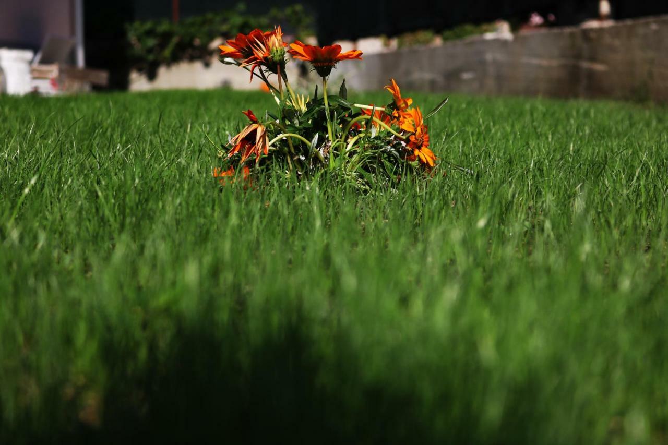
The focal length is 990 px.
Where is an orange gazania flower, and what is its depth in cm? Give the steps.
Pixel: (322, 56)
Edge pixels: (288, 51), (360, 59)
Apparent span = sqrt((360 - 288)**2 + (59 - 51)**2) = 72 px
Physical span ~ 7.1 cm
Distance from the camera = focal length * physical span / apparent span = 990 * 7.1 / 72 = 97.6 cm
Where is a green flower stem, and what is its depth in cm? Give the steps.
Pixel: (374, 120)
Edge pixels: (345, 125), (407, 136)
Apparent span = sqrt((407 - 345)**2 + (136 - 125)**2) = 63 px
Physical span ~ 6.3 cm
Distance from the camera = focal length * physical span / apparent span = 990 * 6.3 / 63 = 99.0 cm
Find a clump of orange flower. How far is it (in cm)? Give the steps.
Pixel: (322, 120)
Edge pixels: (222, 60), (434, 164)
Apparent span = sqrt((434 - 222)**2 + (164 - 60)**2) = 236 px
Physical span ~ 24.1 cm
Distance from the camera = focal length * physical span / apparent span = 990 * 24.1 / 236 = 101.1 cm
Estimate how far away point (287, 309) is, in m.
0.708
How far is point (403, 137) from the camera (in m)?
1.003
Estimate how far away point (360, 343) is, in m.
0.672
